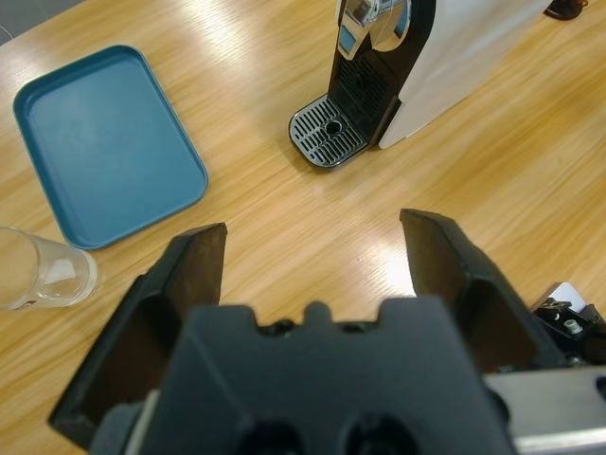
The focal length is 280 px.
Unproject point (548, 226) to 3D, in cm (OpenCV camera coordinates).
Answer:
(31.8, -2.6, 37.0)

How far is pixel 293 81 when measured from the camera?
1.236 ft

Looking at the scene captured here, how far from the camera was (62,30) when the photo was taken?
36.1cm

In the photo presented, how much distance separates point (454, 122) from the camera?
38.7 cm

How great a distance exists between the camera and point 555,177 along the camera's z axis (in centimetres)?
38.5

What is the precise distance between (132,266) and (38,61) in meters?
0.309

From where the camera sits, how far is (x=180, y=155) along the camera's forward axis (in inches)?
13.54

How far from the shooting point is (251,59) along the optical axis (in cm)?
37.7

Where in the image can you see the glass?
(38, 270)

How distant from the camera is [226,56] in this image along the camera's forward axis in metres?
0.375

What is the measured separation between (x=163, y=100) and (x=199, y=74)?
0.059m

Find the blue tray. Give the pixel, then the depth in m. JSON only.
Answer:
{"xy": [105, 142], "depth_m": 0.339}

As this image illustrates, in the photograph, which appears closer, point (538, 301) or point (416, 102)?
point (416, 102)

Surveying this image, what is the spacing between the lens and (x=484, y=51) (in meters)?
0.271

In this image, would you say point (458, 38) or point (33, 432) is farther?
point (33, 432)

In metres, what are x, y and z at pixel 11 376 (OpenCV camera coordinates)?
(-0.318, 0.140, 0.286)

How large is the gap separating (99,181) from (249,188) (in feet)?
0.572

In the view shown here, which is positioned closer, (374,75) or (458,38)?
(458,38)

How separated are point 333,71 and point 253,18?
0.587 feet
